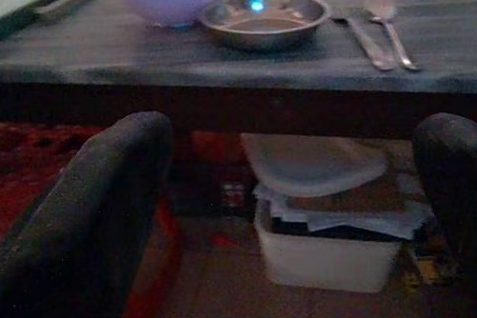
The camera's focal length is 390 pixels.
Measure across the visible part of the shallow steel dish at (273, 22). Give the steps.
True size ≈ 12.7 cm
Endpoints: (201, 22), (322, 22)
Size in pixels = 322 - 201 = 121 px
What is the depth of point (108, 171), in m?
0.068
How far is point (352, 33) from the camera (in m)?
0.437
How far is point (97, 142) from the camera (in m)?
0.076
